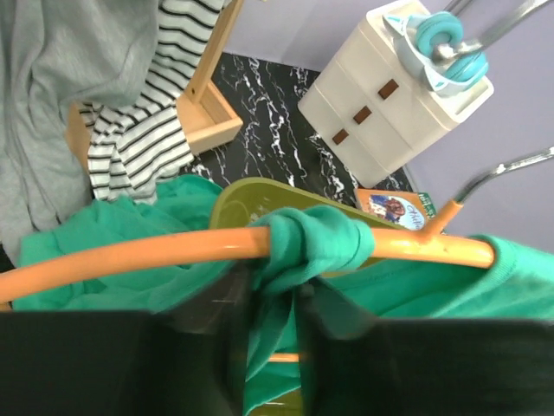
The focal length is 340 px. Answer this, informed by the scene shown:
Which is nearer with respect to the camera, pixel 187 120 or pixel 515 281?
pixel 515 281

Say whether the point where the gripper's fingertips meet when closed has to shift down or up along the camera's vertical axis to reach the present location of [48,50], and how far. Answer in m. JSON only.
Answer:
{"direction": "up", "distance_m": 0.179}

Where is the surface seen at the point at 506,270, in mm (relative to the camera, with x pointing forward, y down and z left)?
(125, 22, -85)

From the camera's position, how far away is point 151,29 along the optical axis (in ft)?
1.082

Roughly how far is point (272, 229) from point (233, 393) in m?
0.049

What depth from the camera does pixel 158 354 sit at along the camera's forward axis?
1.26 inches

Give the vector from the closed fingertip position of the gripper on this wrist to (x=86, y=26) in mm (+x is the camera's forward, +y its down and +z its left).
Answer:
(163, -192, 177)

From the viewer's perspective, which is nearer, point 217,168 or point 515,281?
point 515,281

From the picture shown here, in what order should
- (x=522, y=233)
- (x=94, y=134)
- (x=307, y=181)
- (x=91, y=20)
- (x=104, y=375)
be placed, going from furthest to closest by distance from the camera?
(x=522, y=233), (x=307, y=181), (x=94, y=134), (x=91, y=20), (x=104, y=375)

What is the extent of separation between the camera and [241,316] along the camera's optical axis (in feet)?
0.242

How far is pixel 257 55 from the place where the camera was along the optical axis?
827 mm

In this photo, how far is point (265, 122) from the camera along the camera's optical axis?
739 millimetres

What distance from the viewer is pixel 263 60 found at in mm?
835

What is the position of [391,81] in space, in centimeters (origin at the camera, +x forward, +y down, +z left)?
(64.1, -24.7, -21.7)

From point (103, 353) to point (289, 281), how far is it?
7.8 centimetres

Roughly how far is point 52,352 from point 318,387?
4.7cm

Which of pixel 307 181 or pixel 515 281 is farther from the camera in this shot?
pixel 307 181

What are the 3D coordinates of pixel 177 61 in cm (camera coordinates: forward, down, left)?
(40.2, -17.9, 12.1)

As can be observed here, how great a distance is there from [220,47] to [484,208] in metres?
0.729

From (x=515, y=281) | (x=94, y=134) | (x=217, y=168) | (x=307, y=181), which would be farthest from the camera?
(x=307, y=181)

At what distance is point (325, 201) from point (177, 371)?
17.52 inches

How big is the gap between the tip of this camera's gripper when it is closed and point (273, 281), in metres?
0.039

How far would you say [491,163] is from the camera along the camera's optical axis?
0.821 meters

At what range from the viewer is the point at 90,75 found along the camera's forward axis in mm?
346

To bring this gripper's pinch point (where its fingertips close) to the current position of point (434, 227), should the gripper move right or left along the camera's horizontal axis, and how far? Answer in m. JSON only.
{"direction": "right", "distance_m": 0.057}

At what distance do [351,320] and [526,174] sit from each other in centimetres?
88.8

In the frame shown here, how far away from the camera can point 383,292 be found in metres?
0.143
